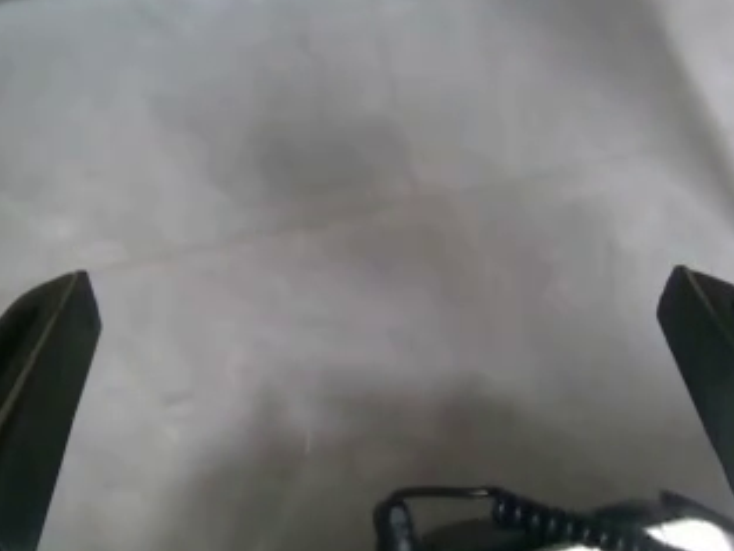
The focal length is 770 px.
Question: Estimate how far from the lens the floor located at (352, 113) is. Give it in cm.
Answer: 70.0 centimetres

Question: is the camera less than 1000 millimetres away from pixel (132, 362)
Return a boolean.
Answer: True

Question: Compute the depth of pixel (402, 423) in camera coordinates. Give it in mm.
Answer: 674 millimetres

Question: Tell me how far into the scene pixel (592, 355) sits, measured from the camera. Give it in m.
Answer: 0.701 metres

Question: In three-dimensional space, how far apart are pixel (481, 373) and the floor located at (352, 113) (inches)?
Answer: 10.2 inches

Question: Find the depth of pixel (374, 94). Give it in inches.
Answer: 27.8 inches

